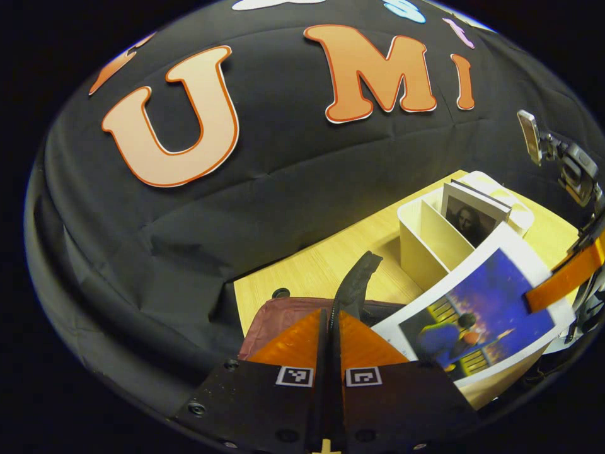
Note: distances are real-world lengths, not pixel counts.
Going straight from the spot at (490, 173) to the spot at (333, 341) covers 53 inches.
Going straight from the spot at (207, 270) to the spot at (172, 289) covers 5 inches.
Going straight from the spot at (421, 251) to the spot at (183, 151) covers 21 inches.
